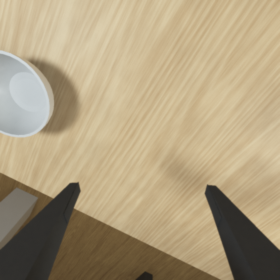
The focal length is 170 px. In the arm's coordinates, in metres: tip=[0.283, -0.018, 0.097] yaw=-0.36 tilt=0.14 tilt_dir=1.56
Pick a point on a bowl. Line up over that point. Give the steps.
Bowl: pixel (23, 97)
Where the gripper would land: (147, 128)
Offset right in the image ≈ -0.173 m
Offset up in the image ≈ 0.042 m
Image right, in the arm's axes = (cos(yaw), sin(yaw)) = (cos(-0.36), sin(-0.36)) = (0.936, -0.352)
Image up, in the arm's axes = (-sin(yaw), cos(yaw)) = (0.352, 0.936)
Move = offset right × image right + offset up × image up = -0.173 × (0.936, -0.352) + 0.042 × (0.352, 0.936) = (-0.147, 0.100) m
Target = tip + move = (0.283, -0.018) + (-0.147, 0.100) = (0.136, 0.082) m
Length of the move = √((-0.147)² + 0.100²) = 0.178 m
Lined up already (within 0.02 m)? 0.178 ≥ 0.02, so no
